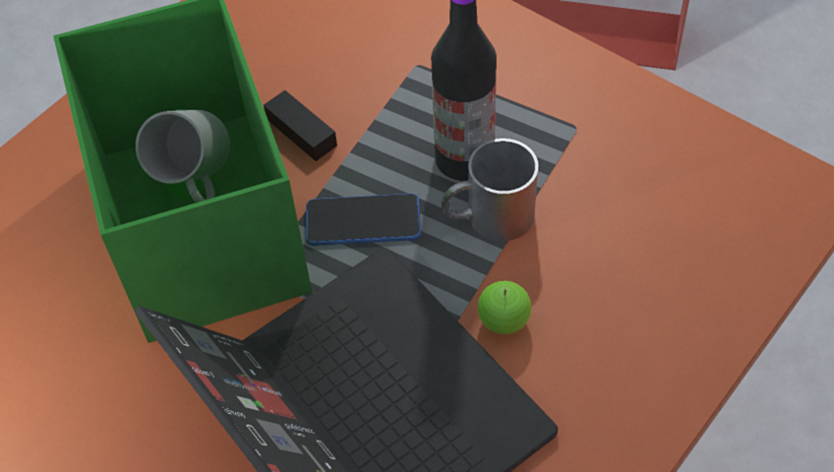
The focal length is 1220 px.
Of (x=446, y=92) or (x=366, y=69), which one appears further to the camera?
(x=366, y=69)

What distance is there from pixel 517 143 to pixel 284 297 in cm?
33.1

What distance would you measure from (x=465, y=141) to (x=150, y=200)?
0.406 meters

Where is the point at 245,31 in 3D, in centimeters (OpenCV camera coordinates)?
(-24.0, -28.6, 170.2)

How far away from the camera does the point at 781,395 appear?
2.243 metres

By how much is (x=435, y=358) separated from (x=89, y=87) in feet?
1.758

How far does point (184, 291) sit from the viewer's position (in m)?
1.361

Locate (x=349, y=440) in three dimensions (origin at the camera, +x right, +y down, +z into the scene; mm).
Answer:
(-73, 222, 1322)

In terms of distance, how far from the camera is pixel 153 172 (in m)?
1.377

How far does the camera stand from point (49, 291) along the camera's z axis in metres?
1.465

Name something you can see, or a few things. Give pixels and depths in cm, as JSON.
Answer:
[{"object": "mug", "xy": [499, 174], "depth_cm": 149.9}, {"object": "block", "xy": [300, 125], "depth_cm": 156.2}]

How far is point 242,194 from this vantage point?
126.1 cm

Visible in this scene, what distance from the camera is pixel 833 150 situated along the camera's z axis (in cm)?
256.4

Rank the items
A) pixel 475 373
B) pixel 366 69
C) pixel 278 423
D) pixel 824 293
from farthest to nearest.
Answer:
pixel 824 293 → pixel 366 69 → pixel 475 373 → pixel 278 423

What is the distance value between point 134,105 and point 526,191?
0.508m

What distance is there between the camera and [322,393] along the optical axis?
1356 millimetres

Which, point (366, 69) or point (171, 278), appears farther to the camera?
point (366, 69)

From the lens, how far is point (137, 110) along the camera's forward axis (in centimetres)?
153.4
